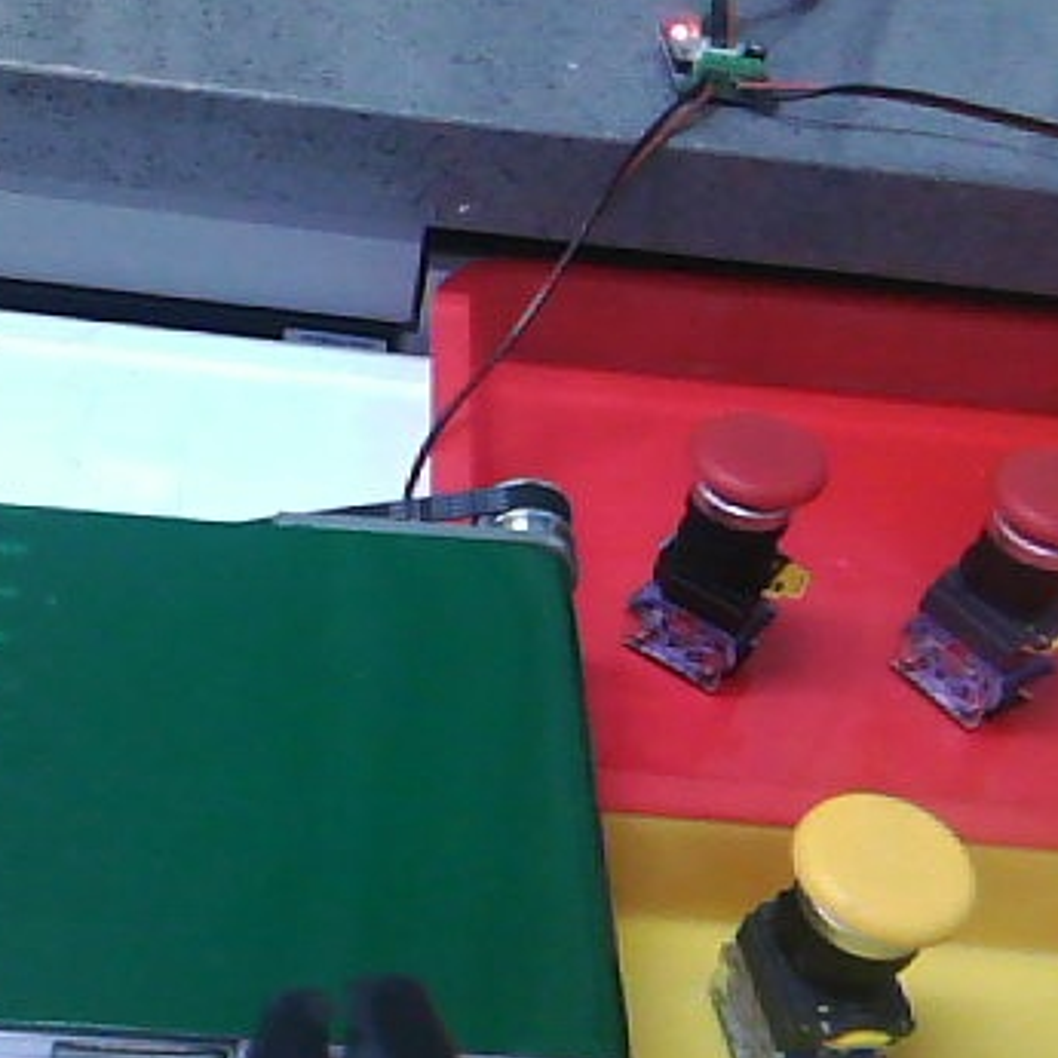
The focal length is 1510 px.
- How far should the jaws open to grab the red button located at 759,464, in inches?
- 1.4 inches
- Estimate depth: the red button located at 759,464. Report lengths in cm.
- 40.5 centimeters
